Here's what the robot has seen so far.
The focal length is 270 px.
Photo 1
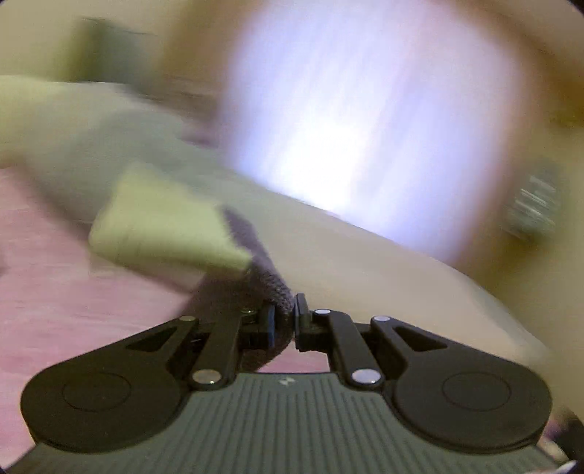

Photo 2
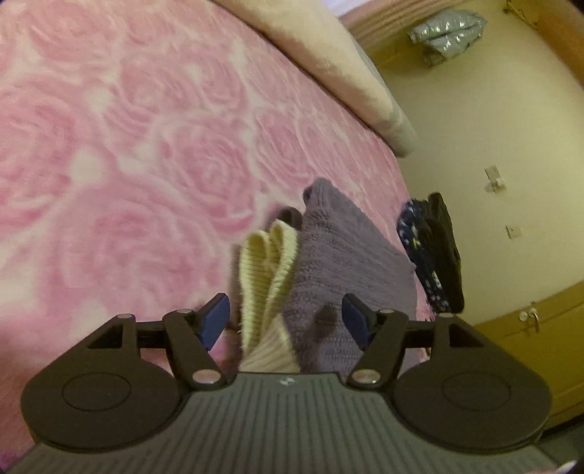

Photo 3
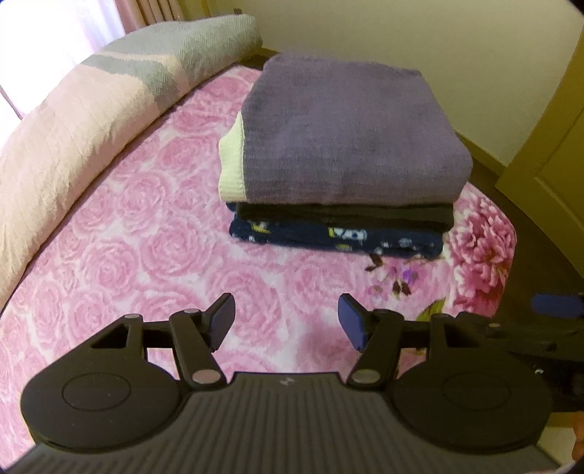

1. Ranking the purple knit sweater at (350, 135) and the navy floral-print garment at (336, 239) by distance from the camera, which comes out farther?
the navy floral-print garment
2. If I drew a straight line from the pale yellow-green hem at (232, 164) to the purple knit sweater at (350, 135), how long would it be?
0.13 m
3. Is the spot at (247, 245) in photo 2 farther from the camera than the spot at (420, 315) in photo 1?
no
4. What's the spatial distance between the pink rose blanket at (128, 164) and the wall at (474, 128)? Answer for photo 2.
2.05 m
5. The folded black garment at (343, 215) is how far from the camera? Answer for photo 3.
0.32 m
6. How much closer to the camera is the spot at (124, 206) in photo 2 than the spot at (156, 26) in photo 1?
0.95 m
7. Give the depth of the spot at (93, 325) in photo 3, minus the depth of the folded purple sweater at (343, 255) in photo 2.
0.18 m
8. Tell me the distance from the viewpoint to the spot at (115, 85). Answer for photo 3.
0.54 m
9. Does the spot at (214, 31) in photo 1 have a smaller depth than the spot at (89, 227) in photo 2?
no
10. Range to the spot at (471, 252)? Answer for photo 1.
1.75 m
